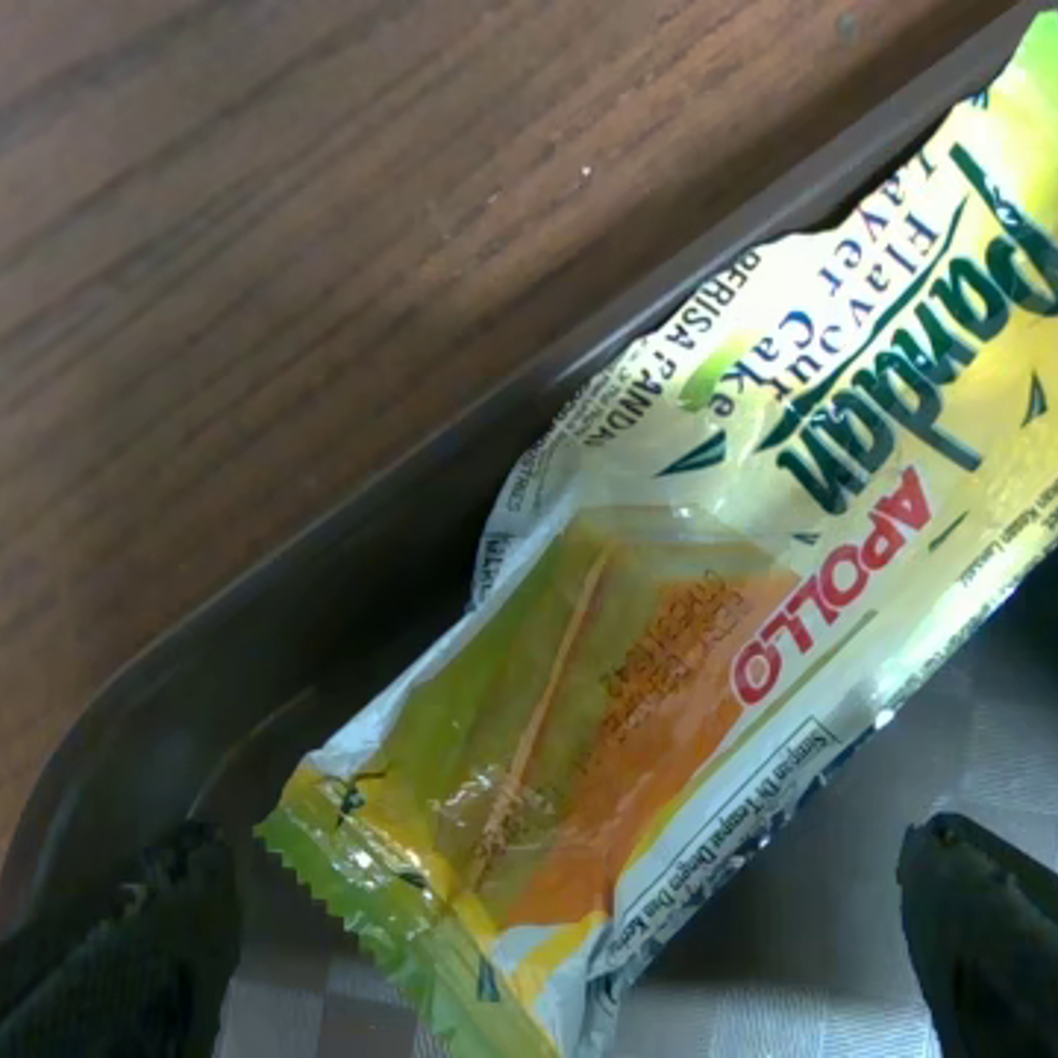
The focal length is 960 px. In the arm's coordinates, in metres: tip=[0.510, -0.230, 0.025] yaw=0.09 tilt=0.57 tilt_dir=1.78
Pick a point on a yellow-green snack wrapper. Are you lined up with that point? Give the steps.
Yellow-green snack wrapper: pixel (800, 486)
Where the gripper would land: (563, 839)
Gap right in the picture ≈ 0.028 m
Gap up in the picture ≈ 0.042 m
Picture right, in the arm's axes = (cos(yaw), sin(yaw)) = (cos(0.09), sin(0.09)) = (0.996, 0.090)
Picture up, in the arm's axes = (-sin(yaw), cos(yaw)) = (-0.090, 0.996)
Move = gap right · picture right + gap up · picture up = 0.028 · (0.996, 0.090) + 0.042 · (-0.090, 0.996) = (0.024, 0.044) m
New position = tip + move = (0.510, -0.230) + (0.024, 0.044) = (0.534, -0.186) m
Distance to move = √(0.024² + 0.044²) = 0.050 m
Lined up (within 0.02 m)? 0.050 ≥ 0.02, so no
